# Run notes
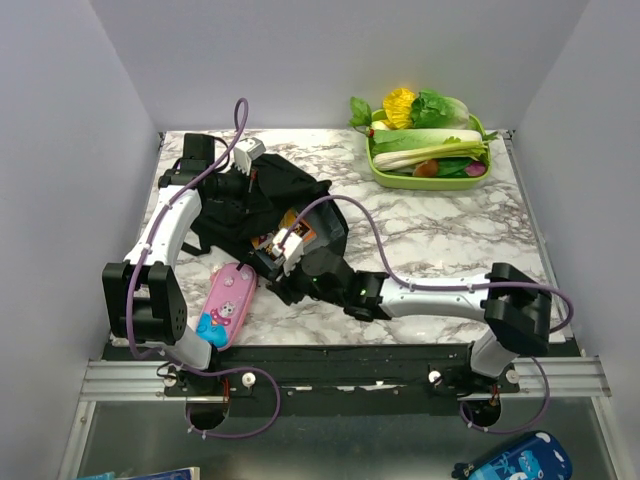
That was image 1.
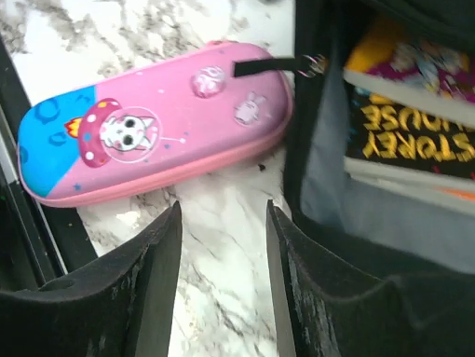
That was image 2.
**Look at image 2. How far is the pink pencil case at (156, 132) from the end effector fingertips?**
148 mm.

